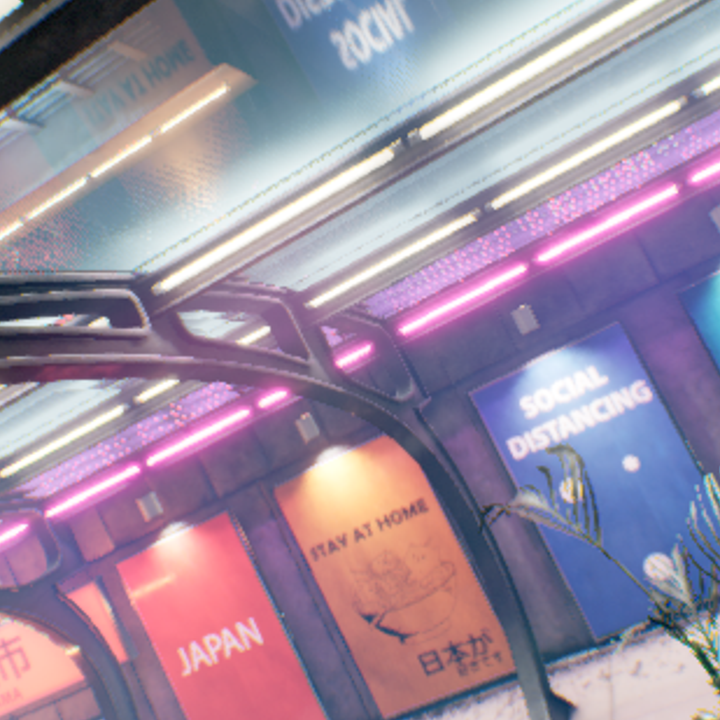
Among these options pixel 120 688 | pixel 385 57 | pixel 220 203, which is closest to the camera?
pixel 120 688

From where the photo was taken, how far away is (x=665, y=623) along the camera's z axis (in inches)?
240

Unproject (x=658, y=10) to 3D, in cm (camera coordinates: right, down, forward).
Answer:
(195, -229, 461)

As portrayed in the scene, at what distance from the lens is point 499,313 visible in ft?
39.0

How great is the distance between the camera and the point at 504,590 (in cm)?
1090

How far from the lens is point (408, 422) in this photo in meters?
10.5

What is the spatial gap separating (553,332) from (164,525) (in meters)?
7.96

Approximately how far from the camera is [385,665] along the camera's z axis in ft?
43.3

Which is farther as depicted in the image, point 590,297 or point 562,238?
point 590,297

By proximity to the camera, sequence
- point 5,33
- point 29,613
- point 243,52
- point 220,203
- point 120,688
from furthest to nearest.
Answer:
point 220,203 → point 243,52 → point 120,688 → point 29,613 → point 5,33

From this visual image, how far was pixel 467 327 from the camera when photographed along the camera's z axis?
12.1m

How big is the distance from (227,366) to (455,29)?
29189mm

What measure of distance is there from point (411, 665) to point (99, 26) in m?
12.7

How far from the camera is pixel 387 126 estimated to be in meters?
21.1

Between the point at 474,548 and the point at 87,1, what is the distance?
10.3 meters

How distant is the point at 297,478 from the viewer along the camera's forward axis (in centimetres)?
1322

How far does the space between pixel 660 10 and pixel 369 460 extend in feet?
30.3

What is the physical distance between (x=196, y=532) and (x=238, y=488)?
3.72 feet

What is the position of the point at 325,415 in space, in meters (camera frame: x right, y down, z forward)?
(-0.58, 0.91, 13.02)

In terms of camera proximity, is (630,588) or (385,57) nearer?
(630,588)

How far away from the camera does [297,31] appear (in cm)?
1463

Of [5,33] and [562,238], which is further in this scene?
[562,238]

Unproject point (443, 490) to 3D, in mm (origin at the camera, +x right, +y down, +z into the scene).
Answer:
(1240, 1843, 10983)
